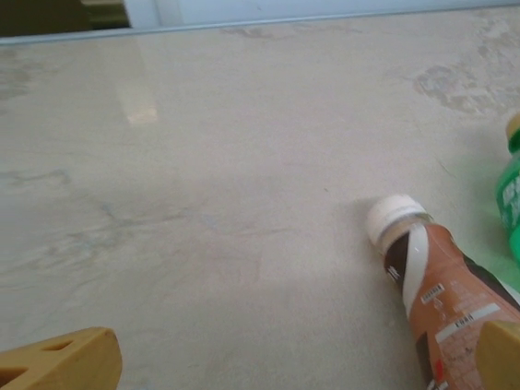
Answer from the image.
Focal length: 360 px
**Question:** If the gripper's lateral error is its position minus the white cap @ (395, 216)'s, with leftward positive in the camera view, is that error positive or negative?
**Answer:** Positive

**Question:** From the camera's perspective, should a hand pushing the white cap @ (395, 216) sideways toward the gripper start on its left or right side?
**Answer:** Right

